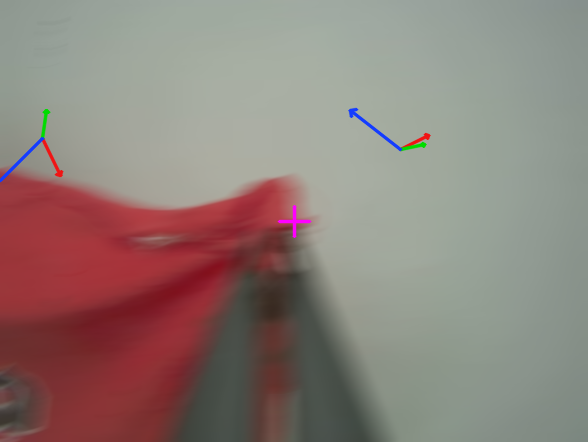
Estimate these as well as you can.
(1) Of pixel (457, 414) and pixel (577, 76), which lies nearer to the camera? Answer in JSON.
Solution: {"value": "pixel (577, 76)"}
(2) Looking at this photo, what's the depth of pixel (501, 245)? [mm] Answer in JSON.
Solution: {"value_mm": 324}
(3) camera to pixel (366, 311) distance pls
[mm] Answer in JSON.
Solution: {"value_mm": 343}
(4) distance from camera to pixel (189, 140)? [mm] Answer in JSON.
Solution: {"value_mm": 349}
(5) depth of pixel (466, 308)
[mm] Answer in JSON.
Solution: {"value_mm": 332}
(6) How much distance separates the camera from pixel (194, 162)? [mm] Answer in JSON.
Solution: {"value_mm": 356}
